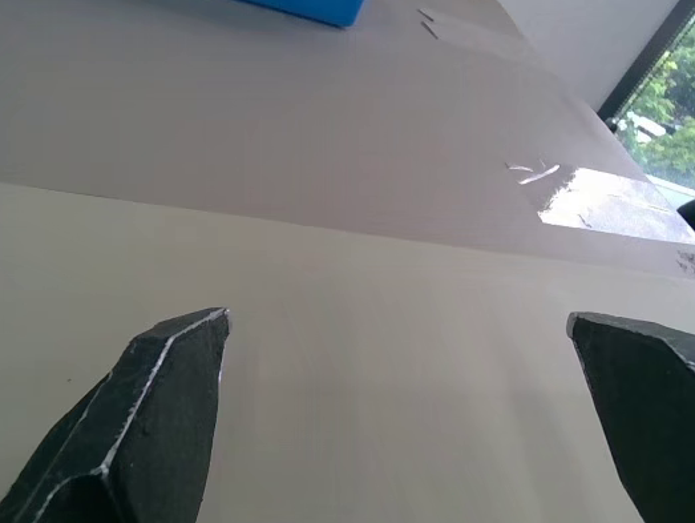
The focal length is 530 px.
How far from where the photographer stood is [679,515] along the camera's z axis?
2.75 inches

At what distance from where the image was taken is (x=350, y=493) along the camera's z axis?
0.118 m

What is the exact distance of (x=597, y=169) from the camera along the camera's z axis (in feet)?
1.066

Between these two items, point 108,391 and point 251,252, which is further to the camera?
point 251,252

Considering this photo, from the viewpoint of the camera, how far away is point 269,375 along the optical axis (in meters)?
0.133

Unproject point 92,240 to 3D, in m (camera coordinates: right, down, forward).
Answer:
(-0.069, -0.006, 0.145)

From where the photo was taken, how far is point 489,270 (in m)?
0.203

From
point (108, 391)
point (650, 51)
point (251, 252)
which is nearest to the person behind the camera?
point (108, 391)

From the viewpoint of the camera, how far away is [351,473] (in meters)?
0.122

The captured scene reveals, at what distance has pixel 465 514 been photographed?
0.404ft

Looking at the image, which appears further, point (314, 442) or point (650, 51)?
point (650, 51)

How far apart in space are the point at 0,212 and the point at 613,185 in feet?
1.020

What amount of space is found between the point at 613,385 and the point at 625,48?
99.0 cm

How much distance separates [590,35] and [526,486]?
924 mm

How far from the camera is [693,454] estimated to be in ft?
0.220

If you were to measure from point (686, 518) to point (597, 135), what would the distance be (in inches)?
13.95

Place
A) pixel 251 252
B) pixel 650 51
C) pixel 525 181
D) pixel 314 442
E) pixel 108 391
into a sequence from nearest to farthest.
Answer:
pixel 108 391 < pixel 314 442 < pixel 251 252 < pixel 525 181 < pixel 650 51

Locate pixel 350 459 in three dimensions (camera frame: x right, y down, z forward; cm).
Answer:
(0.1, 4.7, 12.4)

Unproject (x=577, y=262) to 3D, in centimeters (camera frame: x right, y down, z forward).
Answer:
(10.4, 0.1, 23.5)

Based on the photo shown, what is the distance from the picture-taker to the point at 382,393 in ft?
0.466

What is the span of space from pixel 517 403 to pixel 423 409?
0.104 ft

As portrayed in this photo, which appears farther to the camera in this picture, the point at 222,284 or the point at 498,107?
the point at 498,107

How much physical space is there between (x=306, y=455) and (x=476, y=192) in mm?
165
